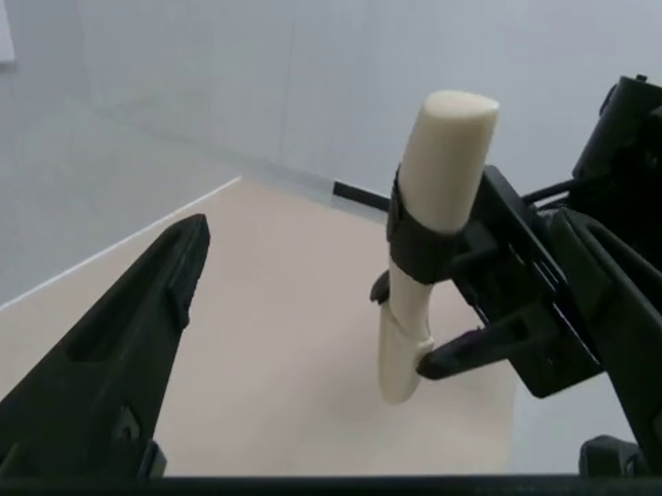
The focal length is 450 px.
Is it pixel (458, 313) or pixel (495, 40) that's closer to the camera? pixel (458, 313)
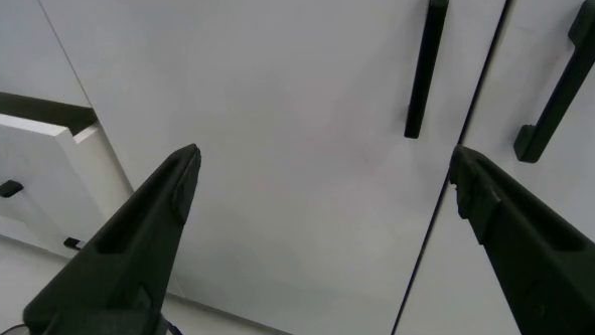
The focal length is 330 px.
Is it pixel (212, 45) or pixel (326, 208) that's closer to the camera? pixel (212, 45)
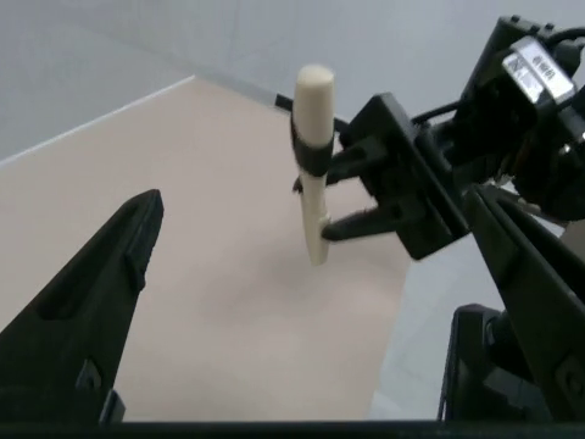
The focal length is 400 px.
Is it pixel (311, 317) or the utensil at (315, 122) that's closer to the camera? utensil at (315, 122)
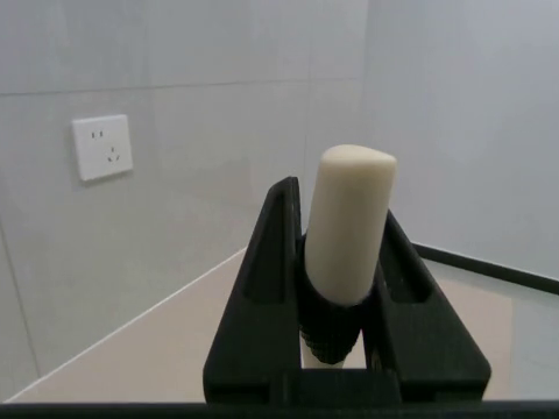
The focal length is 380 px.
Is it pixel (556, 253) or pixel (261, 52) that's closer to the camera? pixel (261, 52)
